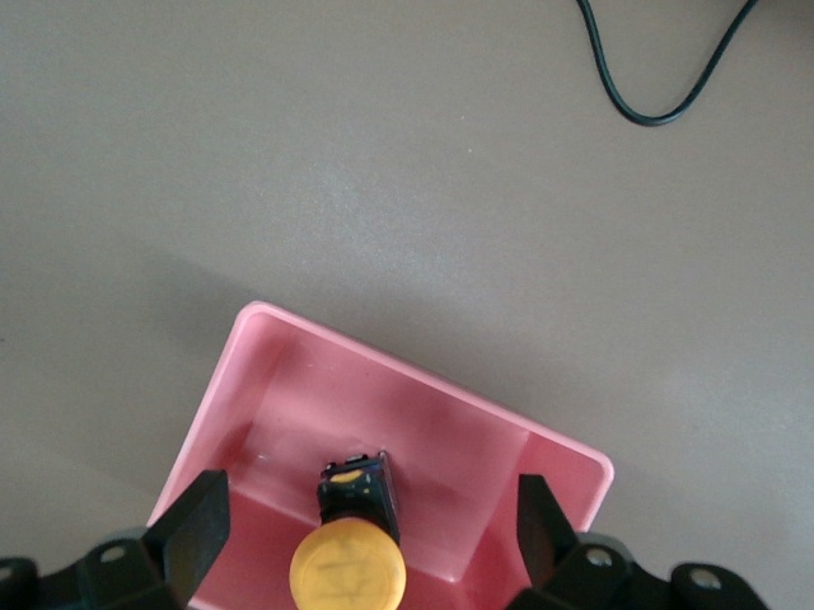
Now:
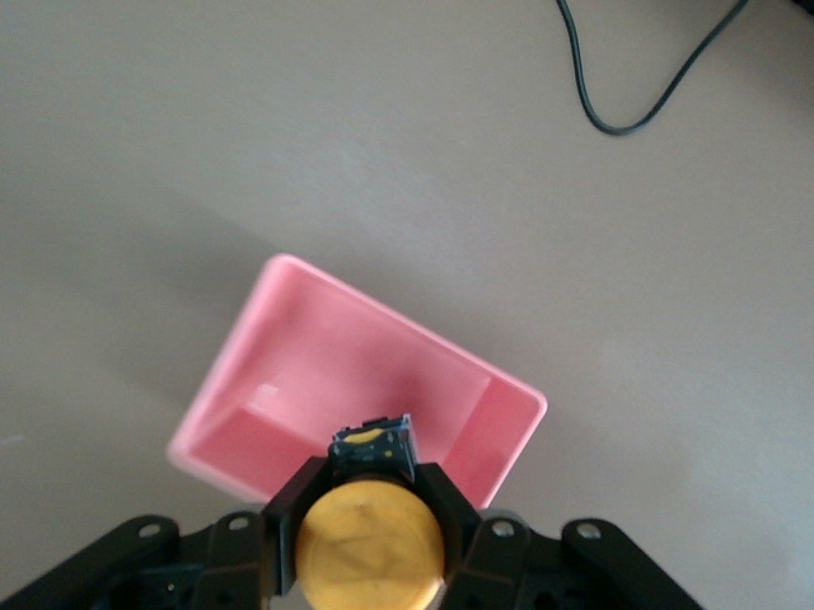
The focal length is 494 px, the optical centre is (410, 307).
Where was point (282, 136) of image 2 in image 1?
[257, 162]
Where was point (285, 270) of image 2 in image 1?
[260, 321]
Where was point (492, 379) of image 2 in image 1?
[532, 434]
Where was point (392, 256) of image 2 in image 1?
[397, 291]
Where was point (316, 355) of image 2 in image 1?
[315, 419]
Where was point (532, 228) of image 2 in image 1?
[562, 244]
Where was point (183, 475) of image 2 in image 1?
hidden
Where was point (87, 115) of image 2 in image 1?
[27, 158]
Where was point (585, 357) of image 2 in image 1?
[643, 394]
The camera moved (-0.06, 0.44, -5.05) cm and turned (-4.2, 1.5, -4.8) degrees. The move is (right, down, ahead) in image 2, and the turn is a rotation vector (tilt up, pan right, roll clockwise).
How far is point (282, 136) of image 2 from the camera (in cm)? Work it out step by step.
Same point in image 1: (257, 162)
Lens distortion: small
Without the rotation = (257, 162) rotated by (4.2, -1.5, 4.8) degrees = (253, 107)
Shift in x = 253 - 282 = -29 px
Pixels from centre = 253 - 410 = -157 px
Depth = (focal length * move right - pixels from centre * move ahead) / shift = (494 * (-0.06) - (-157) * (-5.05)) / (-29) = (-29.64 - 792.85) / (-29) = -822.49 / (-29) = 28.4 cm
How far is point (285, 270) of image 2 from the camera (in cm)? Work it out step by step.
Same point in image 1: (260, 321)
Lens distortion: small
Without the rotation = (260, 321) rotated by (4.2, -1.5, 4.8) degrees = (246, 271)
Shift in x = 246 - 285 = -39 px
Pixels from centre = 246 - 410 = -164 px
Depth = (focal length * move right - pixels from centre * move ahead) / shift = (494 * (-0.06) - (-164) * (-5.05)) / (-39) = (-29.64 - 828.2) / (-39) = -857.84 / (-39) = 22.0 cm
